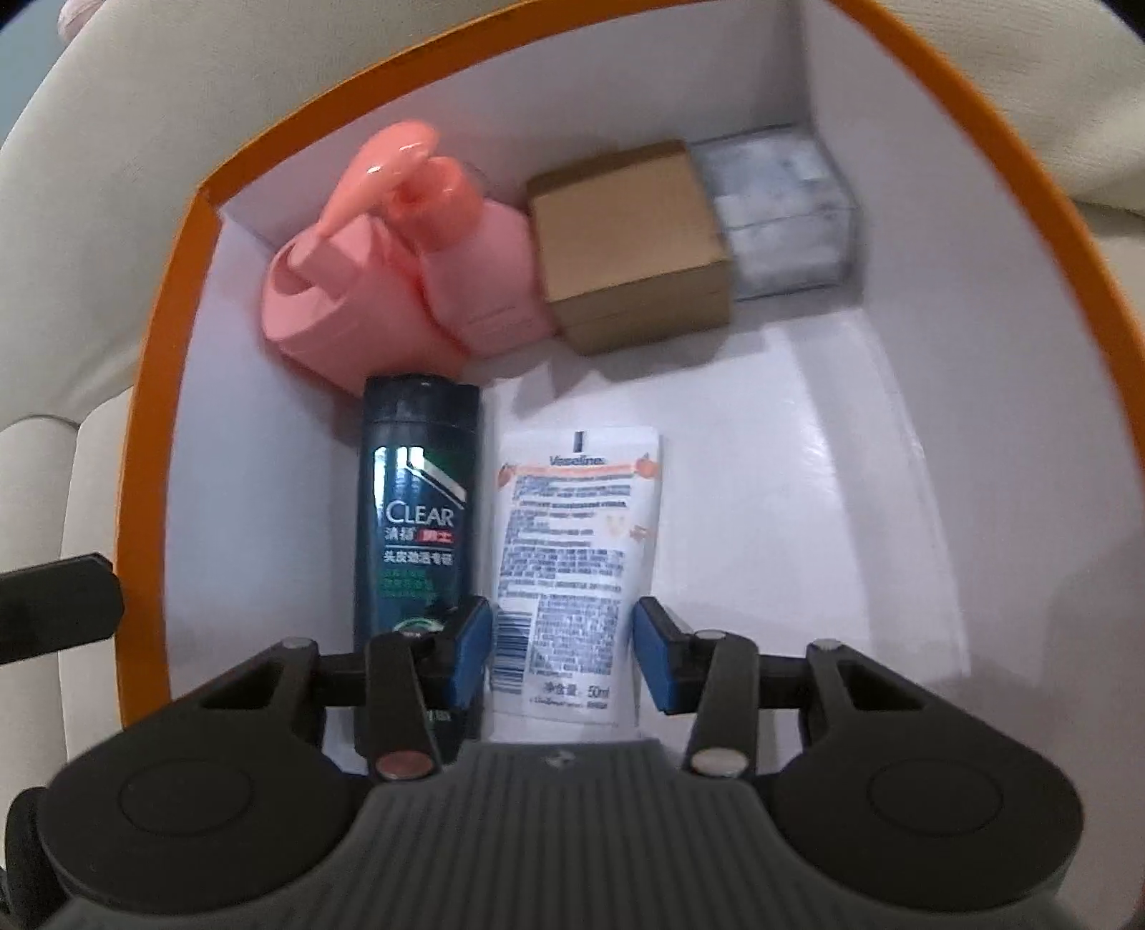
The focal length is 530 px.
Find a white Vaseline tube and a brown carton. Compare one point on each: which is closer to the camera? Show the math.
White Vaseline tube: at (573, 516), depth ≈ 17.3 cm
Brown carton: at (630, 244), depth ≈ 14.9 cm
Compare the depths: 14.9 < 17.3
Closer: brown carton
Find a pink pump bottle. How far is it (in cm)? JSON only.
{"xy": [401, 272], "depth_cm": 16.0}
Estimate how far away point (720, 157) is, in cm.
15.2
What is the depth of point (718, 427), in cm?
17.5
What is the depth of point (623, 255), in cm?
14.8
